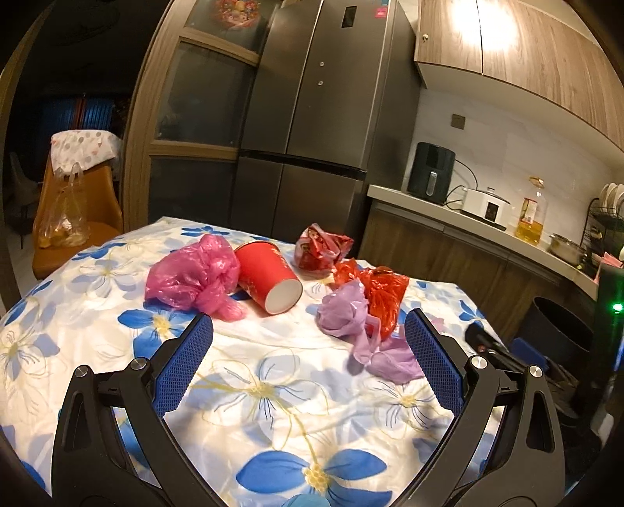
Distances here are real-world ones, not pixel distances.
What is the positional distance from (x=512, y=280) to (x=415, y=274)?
422mm

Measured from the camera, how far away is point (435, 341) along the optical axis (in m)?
0.08

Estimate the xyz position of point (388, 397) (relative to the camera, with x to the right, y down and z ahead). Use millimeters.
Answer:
(73, 138, 180)

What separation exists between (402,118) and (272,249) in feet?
3.59

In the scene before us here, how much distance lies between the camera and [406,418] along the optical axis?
0.517ft

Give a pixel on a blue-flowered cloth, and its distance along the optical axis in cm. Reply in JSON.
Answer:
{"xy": [273, 394], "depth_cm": 16.6}

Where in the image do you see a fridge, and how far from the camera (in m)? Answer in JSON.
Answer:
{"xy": [312, 117], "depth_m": 0.877}

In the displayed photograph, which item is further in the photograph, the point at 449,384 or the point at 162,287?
the point at 162,287

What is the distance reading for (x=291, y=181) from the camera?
99.8 centimetres

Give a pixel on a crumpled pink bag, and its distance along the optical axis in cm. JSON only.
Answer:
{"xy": [195, 275], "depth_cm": 22.2}

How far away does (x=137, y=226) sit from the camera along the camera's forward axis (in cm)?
89.5

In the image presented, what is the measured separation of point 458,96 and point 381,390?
1605mm

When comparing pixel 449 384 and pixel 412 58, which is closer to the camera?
pixel 449 384

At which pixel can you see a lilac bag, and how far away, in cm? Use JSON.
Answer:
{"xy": [351, 320], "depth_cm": 23.6}

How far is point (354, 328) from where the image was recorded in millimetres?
235

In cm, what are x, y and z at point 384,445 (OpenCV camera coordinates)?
(5.9, 15.4, 13.1)

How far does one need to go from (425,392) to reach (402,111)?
1200mm

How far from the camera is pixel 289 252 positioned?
0.45m

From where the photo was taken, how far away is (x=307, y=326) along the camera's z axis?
0.26m

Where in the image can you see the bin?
(562, 328)

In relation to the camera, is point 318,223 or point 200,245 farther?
point 318,223

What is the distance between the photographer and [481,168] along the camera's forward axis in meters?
1.05

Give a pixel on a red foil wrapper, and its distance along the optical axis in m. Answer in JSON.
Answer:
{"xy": [320, 248], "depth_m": 0.356}
